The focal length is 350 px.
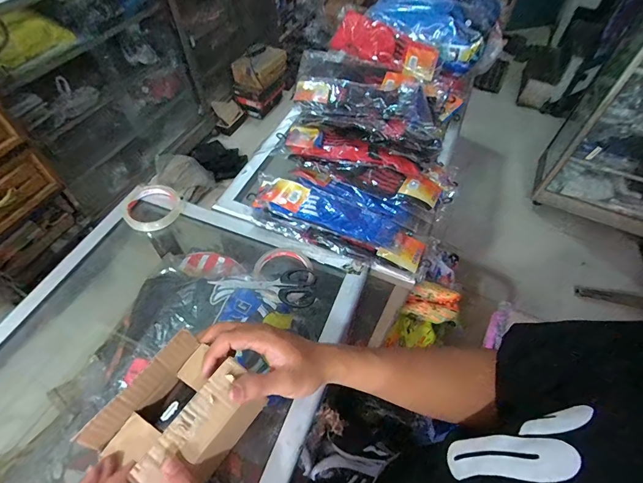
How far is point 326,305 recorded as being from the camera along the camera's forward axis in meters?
0.568

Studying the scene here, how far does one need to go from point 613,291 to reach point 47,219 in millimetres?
2553

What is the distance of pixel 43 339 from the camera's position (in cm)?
213.8

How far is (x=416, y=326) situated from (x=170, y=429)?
981 mm

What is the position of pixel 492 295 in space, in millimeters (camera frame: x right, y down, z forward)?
(810, 257, 1672)

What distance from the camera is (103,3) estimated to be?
1.465 m

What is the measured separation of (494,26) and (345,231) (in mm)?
666

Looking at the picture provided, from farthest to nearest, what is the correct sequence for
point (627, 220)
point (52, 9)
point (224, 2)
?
point (224, 2) > point (627, 220) > point (52, 9)

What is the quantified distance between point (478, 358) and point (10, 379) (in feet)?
8.675

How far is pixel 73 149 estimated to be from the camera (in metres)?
1.536

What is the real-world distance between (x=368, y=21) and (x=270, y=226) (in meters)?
0.548

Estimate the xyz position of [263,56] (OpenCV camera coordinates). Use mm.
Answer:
(-378, -1207, 2309)

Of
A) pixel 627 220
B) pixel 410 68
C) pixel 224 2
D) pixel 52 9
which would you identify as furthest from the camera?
pixel 224 2

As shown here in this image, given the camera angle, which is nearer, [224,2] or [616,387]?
[616,387]

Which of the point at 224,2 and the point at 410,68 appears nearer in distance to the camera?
the point at 410,68

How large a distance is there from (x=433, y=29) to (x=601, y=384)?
0.727m

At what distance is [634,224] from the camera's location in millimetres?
1817

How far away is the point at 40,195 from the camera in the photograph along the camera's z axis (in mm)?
1333

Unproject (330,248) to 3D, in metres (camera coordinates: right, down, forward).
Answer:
(0.014, 0.011, 0.564)

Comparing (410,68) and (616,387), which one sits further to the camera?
(410,68)

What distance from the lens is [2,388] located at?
202.0cm

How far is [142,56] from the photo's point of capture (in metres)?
1.717

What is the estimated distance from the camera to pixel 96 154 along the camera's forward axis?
5.410 feet
